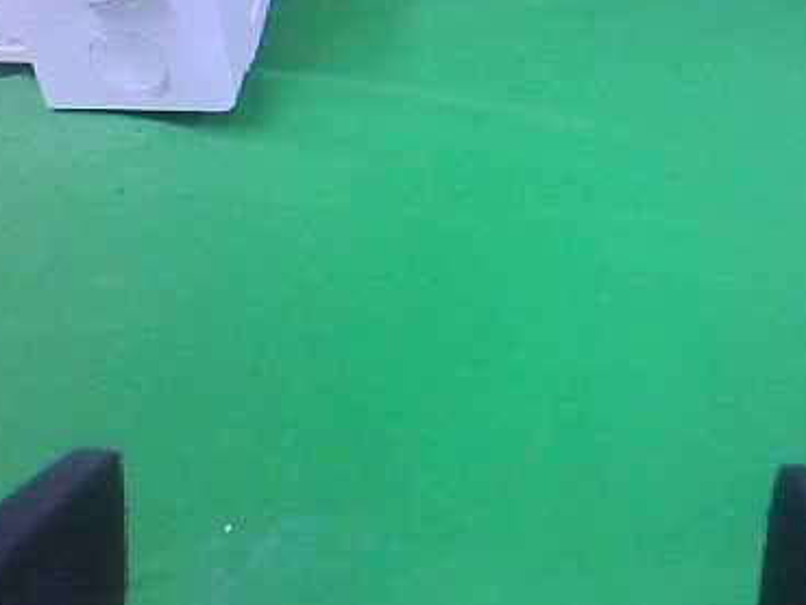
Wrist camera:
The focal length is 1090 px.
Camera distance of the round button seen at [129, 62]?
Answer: 511 millimetres
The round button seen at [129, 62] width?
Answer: 34 millimetres
